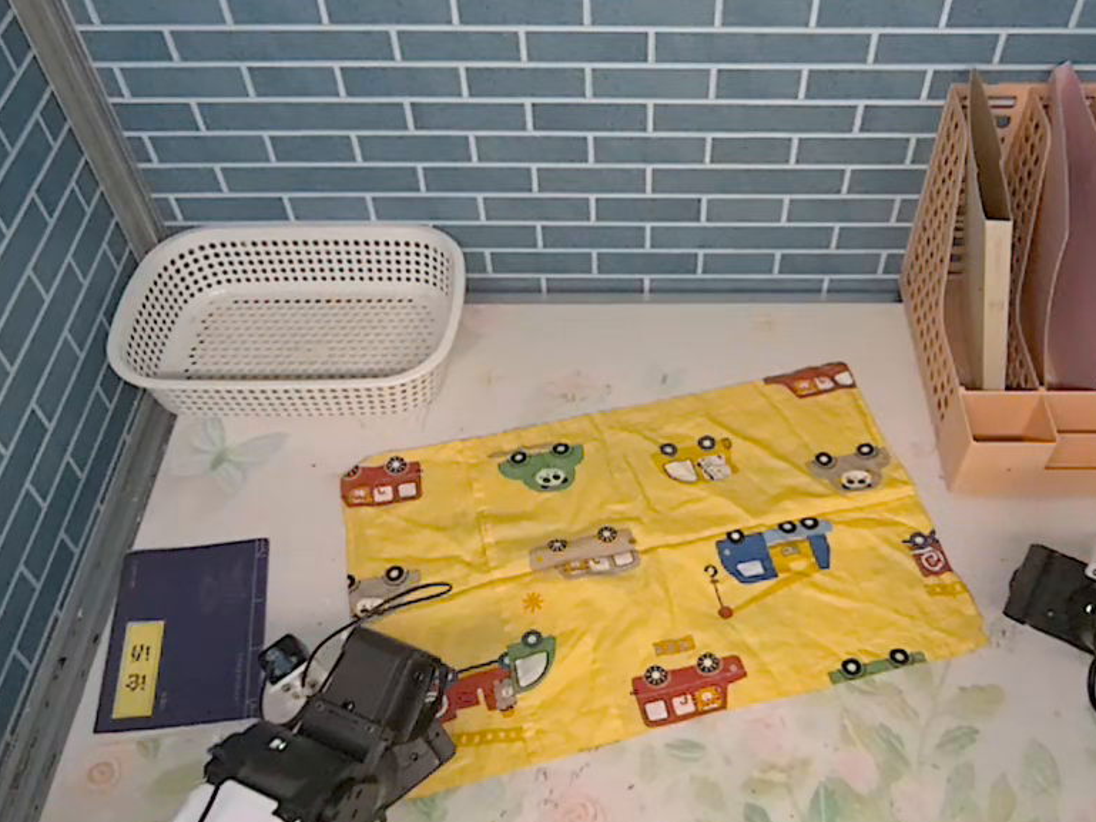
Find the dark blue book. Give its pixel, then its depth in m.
(180, 651), 0.939 m
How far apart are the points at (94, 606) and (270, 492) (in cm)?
18.9
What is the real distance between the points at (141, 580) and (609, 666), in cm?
44.5
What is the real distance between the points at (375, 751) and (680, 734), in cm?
31.6
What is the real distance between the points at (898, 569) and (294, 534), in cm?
58.7
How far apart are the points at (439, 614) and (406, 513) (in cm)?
13.0
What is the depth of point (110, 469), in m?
1.12
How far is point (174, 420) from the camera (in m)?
1.12
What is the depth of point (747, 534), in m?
1.02
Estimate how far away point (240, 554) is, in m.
1.01
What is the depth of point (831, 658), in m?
0.94
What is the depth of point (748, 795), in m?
0.87
